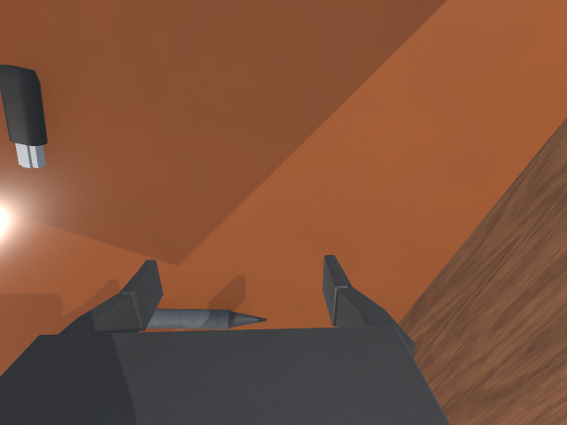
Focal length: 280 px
the marker at (200, 319) compared to the plug at (24, 113), nearer - The plug
pixel (181, 52) distance from lens - 6.1 in
distance the marker at (200, 319) to the plug at (24, 113) - 7.0 in
depth of pixel (422, 367) - 25.1 in
spatial distance pixel (516, 216) to pixel (81, 268) - 27.3 in
more distant of pixel (516, 216) / pixel (438, 40) - Pixel (516, 216)
line length pixel (438, 40) to pixel (432, 240) - 5.1 in
